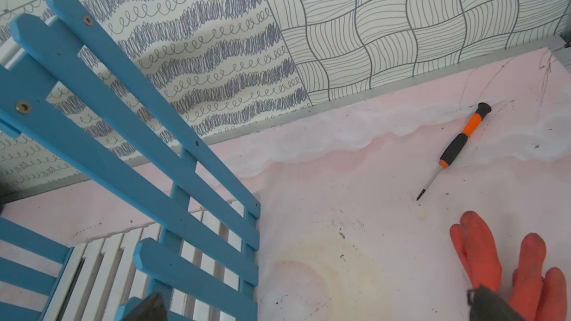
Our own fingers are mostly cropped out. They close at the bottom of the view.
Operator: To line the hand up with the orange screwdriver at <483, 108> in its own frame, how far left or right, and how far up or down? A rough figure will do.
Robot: right by 20 centimetres / down by 6 centimetres
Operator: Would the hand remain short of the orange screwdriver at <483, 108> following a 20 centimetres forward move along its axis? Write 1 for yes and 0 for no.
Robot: 1
